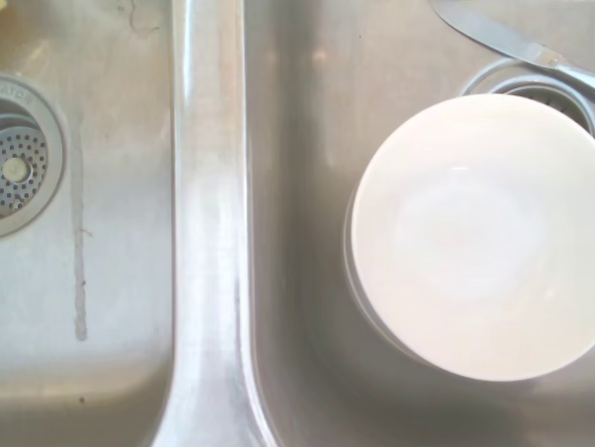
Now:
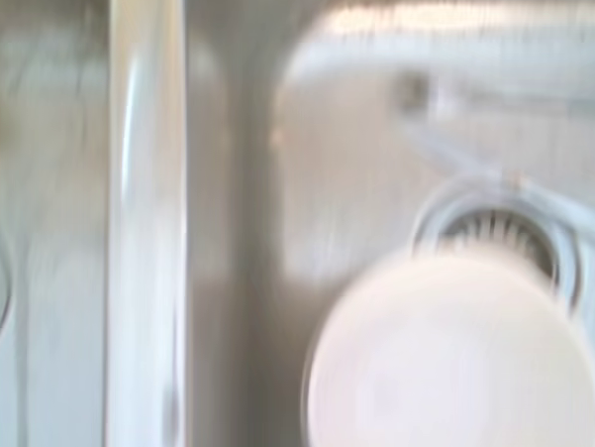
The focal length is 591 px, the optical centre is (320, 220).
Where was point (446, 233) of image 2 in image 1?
hidden
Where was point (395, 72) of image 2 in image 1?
out of view
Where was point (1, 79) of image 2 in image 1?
out of view
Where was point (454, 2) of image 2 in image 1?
out of view
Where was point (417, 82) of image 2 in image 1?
out of view
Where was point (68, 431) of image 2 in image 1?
[123, 283]
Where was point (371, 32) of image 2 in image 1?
out of view
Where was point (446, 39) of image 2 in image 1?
out of view
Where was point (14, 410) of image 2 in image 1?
[72, 263]
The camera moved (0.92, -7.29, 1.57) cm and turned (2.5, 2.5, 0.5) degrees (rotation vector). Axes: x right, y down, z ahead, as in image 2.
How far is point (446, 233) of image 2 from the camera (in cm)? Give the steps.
Same point in image 1: hidden, so can't triangulate
Depth ≈ 40.8 cm
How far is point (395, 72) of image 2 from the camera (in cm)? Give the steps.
Same point in image 1: out of view, so can't triangulate
Depth ≈ 41.8 cm
